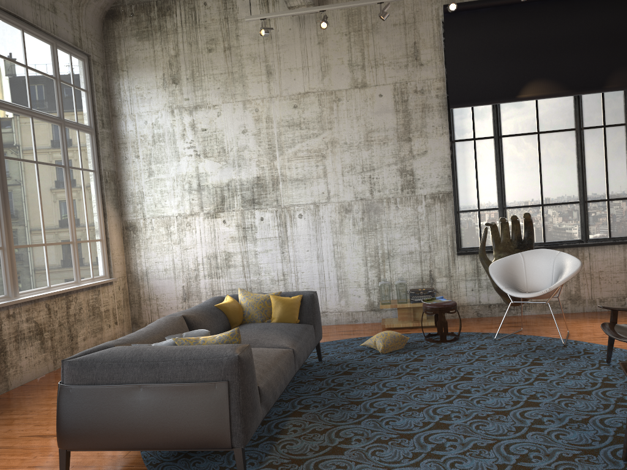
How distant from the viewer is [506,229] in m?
7.41

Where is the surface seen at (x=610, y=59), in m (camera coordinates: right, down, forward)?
(4.08, -2.66, 7.46)

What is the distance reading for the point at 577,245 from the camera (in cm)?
766

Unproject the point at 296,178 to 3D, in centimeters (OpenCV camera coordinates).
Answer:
(-26, -112, 822)

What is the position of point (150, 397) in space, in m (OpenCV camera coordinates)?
(-1.01, 0.90, 3.36)

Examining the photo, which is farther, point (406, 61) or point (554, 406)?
point (406, 61)

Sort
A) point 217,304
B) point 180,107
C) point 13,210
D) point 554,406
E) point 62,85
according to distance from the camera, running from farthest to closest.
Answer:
1. point 180,107
2. point 62,85
3. point 13,210
4. point 217,304
5. point 554,406

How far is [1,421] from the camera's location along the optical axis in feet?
16.1

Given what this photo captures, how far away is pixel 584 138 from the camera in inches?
303

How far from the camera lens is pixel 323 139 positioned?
813 cm

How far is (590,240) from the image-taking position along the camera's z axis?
776 cm

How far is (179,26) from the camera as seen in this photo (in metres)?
8.34

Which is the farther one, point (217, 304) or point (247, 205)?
point (247, 205)

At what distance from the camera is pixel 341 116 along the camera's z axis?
807 centimetres

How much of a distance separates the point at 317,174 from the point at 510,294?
11.0 feet

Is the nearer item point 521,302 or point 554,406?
point 554,406

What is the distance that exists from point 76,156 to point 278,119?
296 cm

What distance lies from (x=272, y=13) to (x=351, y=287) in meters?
3.97

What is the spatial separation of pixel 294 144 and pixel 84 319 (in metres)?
3.91

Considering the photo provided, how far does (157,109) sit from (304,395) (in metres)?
5.50

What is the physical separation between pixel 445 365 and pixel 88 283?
5012 millimetres

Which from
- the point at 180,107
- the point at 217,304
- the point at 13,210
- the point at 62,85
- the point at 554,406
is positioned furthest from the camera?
the point at 180,107

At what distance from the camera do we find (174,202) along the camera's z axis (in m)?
8.53
